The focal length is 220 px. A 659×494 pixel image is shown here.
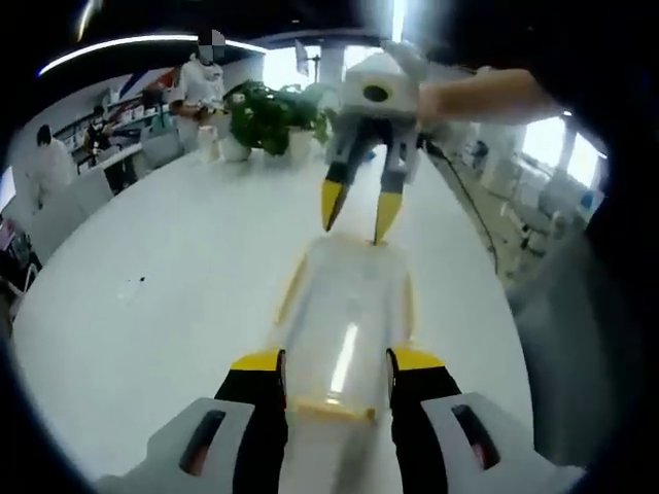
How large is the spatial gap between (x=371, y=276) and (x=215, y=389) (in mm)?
245

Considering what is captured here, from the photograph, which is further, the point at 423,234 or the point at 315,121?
the point at 315,121

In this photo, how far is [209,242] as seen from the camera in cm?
33.4

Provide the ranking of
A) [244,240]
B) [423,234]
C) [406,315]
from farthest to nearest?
[423,234] → [244,240] → [406,315]

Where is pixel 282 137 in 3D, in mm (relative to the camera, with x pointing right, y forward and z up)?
(-159, 582, 328)

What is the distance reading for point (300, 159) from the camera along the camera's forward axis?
0.640m

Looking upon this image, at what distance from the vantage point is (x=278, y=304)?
0.834ft

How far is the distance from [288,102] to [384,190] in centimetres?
53.4

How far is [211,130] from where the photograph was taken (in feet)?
2.134

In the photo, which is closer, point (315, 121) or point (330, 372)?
point (330, 372)

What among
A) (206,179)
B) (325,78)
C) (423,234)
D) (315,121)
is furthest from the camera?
(325,78)

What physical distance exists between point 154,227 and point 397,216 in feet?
1.756

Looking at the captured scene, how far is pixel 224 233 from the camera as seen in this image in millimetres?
358

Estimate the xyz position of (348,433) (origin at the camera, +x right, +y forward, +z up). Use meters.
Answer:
(0.011, 0.142, -0.167)

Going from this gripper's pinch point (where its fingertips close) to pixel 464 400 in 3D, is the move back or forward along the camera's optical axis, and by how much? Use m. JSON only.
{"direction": "back", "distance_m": 0.075}

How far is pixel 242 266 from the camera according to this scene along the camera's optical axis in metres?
0.299

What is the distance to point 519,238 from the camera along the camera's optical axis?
1.813m

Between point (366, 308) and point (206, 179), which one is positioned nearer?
point (366, 308)

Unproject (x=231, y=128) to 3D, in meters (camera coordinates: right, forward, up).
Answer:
(-0.319, 0.539, 0.363)

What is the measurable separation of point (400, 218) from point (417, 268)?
0.147 metres

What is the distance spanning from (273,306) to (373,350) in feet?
0.419

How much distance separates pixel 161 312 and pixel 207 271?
0.319ft

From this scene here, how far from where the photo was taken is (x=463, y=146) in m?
3.301

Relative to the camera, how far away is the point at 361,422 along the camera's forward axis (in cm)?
15.1

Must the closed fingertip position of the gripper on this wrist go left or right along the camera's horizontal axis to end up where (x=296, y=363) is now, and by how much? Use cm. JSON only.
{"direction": "left", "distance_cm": 3.8}

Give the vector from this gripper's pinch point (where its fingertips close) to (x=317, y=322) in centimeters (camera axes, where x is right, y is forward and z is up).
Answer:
(-1.8, 11.5, -3.6)

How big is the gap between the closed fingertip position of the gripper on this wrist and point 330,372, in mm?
102
